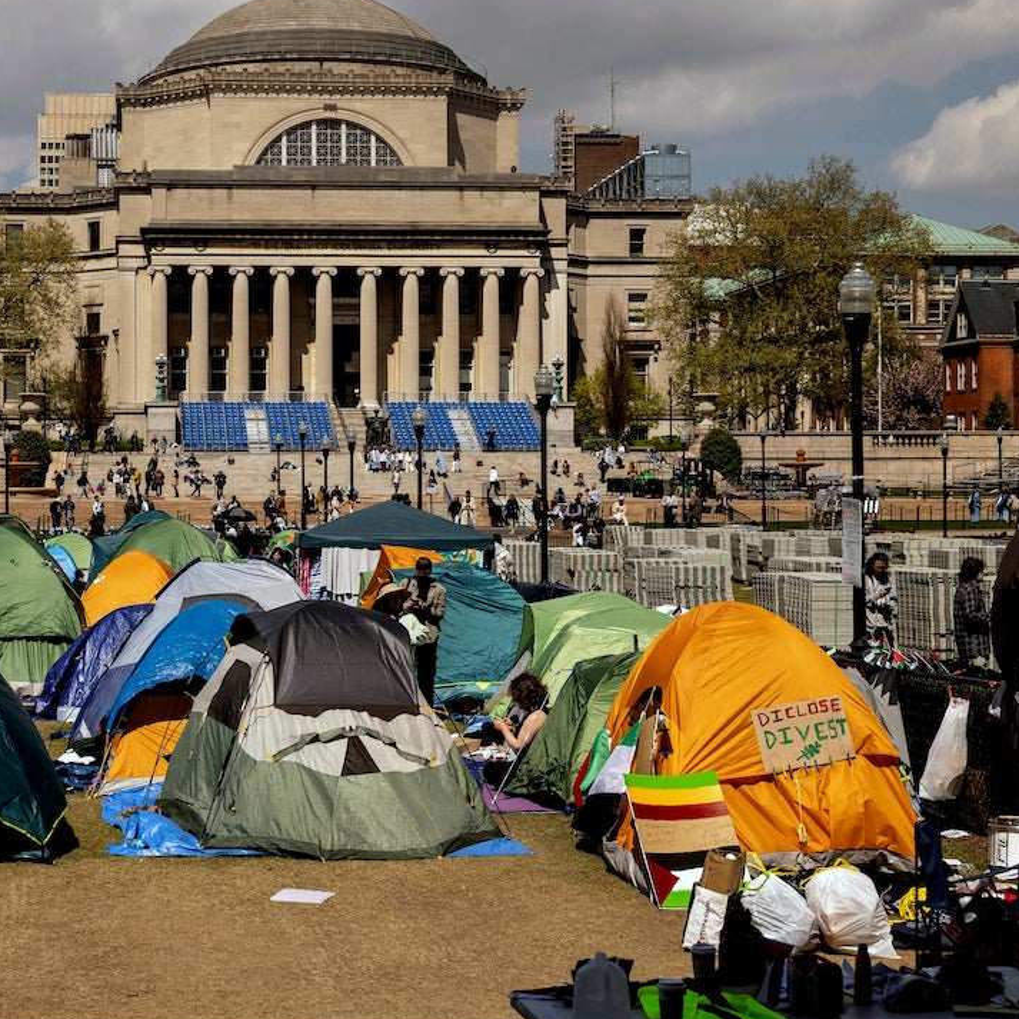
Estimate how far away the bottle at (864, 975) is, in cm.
884.4
